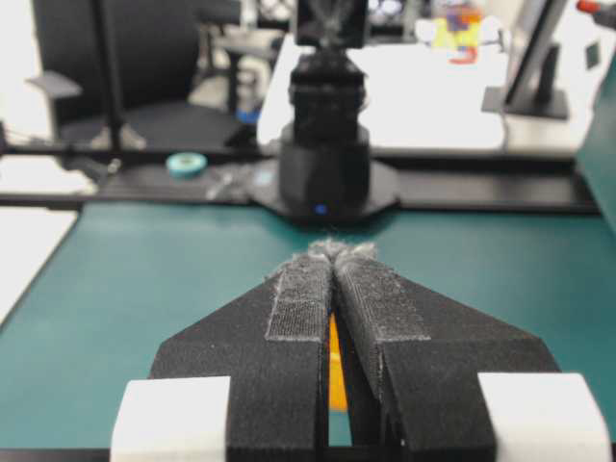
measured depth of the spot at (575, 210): 31 inches
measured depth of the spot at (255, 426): 3 inches
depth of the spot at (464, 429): 3 inches
